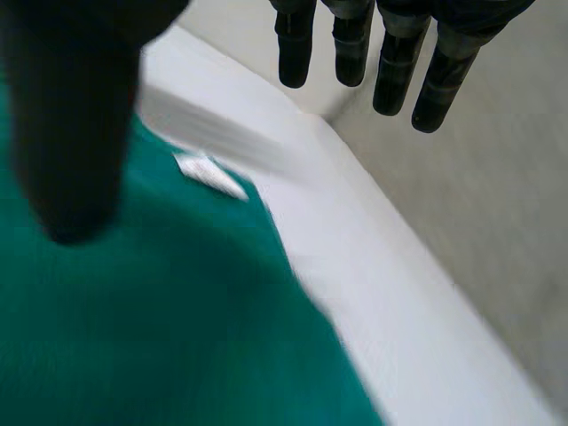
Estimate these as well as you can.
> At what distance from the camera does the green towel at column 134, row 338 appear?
~6.6in
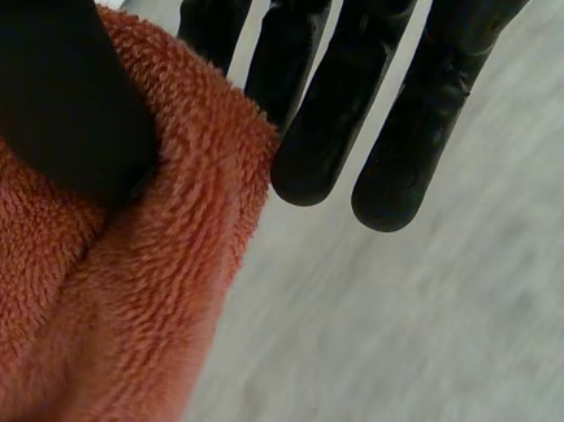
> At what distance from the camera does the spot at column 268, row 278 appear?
~27.2in
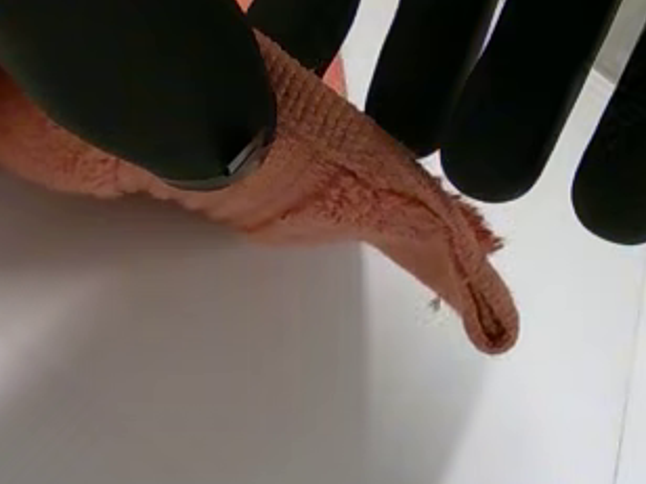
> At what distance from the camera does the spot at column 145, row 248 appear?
~9.0in
